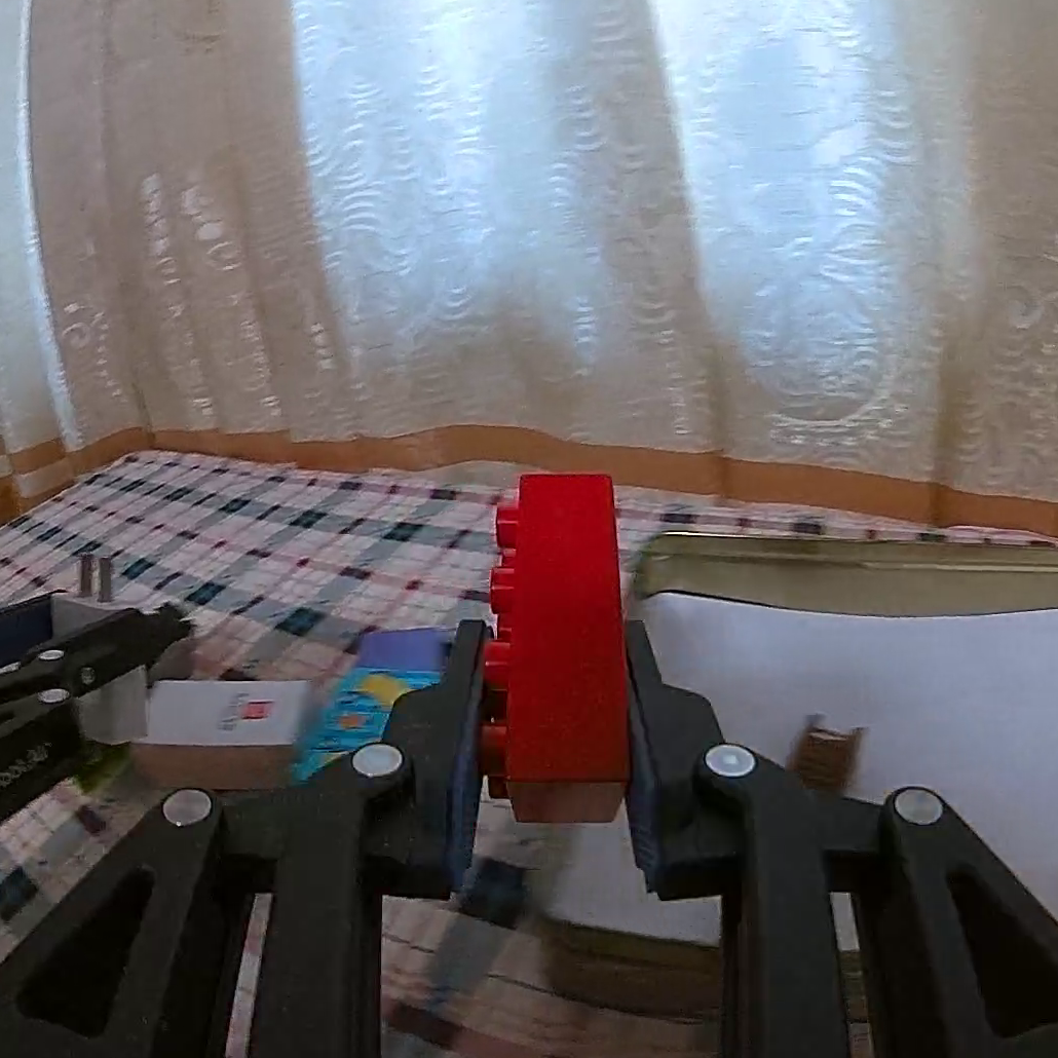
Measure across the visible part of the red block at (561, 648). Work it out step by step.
True size ≈ 2.3 cm
Opposite edges: (486, 648), (622, 648)
Size in pixels = 622 - 486 = 136 px
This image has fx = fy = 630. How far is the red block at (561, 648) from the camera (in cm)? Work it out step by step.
Depth = focal length × true size / size in pixels = 630 × 2.3 / 136 = 10.7 cm
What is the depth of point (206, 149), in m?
0.43
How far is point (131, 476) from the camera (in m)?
0.56
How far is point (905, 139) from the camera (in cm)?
26.8
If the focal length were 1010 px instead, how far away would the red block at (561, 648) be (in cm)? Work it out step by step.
Depth = focal length × true size / size in pixels = 1010 × 2.3 / 136 = 17.1 cm
